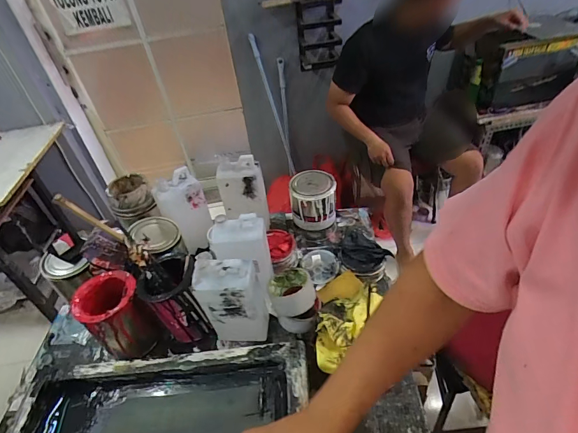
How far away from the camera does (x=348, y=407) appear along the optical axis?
0.390 metres

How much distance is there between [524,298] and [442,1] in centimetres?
138.7

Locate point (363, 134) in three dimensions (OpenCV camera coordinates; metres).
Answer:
(0.378, -0.419, 1.823)

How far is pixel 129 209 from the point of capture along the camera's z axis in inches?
30.94

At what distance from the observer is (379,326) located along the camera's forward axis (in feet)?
1.321

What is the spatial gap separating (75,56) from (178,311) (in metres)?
2.206

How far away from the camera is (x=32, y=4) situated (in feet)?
6.515

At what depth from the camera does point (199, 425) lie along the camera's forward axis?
575 mm

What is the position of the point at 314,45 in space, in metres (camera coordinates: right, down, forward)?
(0.130, -0.878, 1.833)

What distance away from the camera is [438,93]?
6.422 feet

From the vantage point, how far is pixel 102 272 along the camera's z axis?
2.314ft

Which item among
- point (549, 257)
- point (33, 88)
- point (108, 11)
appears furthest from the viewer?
point (108, 11)

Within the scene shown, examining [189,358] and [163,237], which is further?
[163,237]

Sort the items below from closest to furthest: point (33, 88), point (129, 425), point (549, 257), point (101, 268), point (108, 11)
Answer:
point (549, 257) < point (129, 425) < point (101, 268) < point (33, 88) < point (108, 11)

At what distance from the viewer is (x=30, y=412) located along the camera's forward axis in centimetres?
60.9

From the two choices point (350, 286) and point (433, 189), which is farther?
point (433, 189)

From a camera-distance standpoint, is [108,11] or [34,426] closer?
[34,426]

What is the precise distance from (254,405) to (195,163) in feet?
6.458

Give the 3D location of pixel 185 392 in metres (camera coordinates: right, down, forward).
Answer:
(-0.181, 0.308, 0.618)

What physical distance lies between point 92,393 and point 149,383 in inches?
4.33

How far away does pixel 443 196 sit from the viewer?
7.007 feet

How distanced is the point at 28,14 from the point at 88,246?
202.7cm

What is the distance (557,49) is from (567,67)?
13.1 cm
